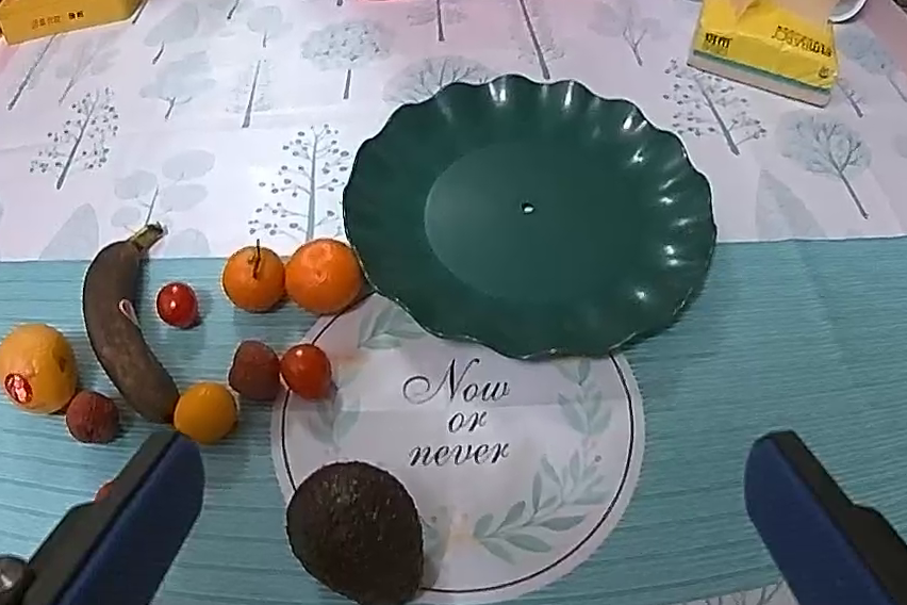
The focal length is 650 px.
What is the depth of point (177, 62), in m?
0.560
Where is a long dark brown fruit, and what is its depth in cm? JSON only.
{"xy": [131, 365], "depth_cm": 32.8}
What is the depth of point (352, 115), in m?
0.506
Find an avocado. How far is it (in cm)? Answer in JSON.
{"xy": [356, 534], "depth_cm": 25.5}
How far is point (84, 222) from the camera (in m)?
0.432
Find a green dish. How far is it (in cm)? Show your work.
Location: (533, 221)
Edge pixels: (354, 165), (707, 266)
Apparent size = √((707 − 354)² + (266 − 165)²) = 367 px
Real size ≈ 24.1 cm
Distance from the camera = focal length × real size ÷ apparent size = 650 × 24.1 ÷ 367 = 42.7 cm
